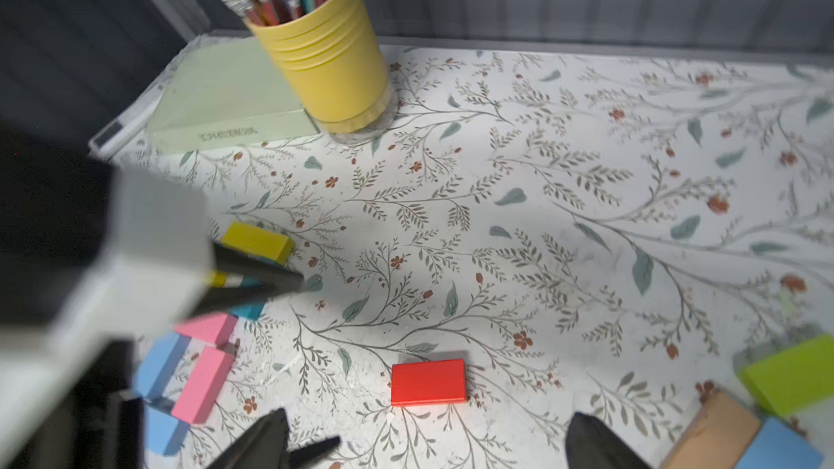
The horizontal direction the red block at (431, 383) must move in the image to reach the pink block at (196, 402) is left.
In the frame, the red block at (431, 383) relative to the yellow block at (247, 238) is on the right.
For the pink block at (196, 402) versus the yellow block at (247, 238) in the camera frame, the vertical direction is down.
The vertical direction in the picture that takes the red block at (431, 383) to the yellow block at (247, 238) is up.
